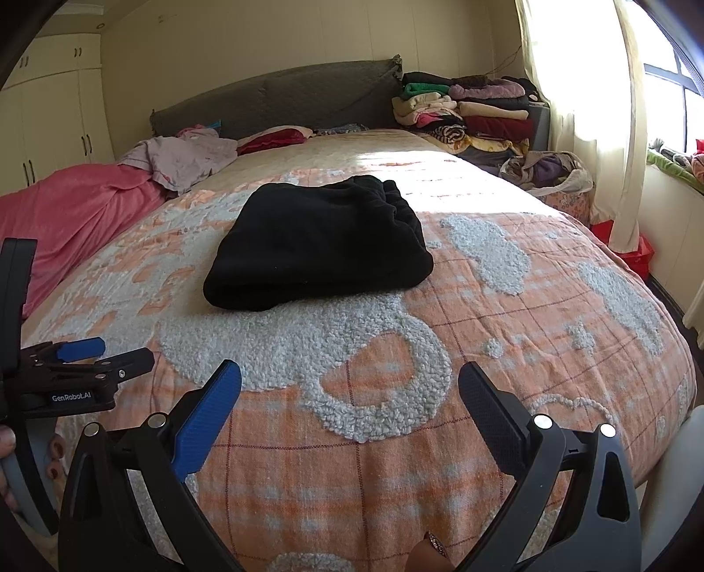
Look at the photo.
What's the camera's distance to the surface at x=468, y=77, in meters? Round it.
~1.30 metres
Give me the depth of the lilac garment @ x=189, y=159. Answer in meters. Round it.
~0.91 metres
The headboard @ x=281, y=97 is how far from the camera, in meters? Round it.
~1.64 metres
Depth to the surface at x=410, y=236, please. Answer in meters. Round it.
~0.20 metres
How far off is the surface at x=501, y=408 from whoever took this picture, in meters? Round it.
~0.07 metres
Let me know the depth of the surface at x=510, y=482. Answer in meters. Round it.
~0.10 metres
